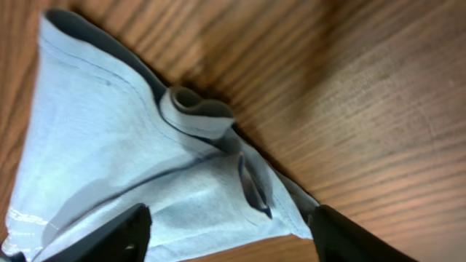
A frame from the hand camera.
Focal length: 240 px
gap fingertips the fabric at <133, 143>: 6.8 cm
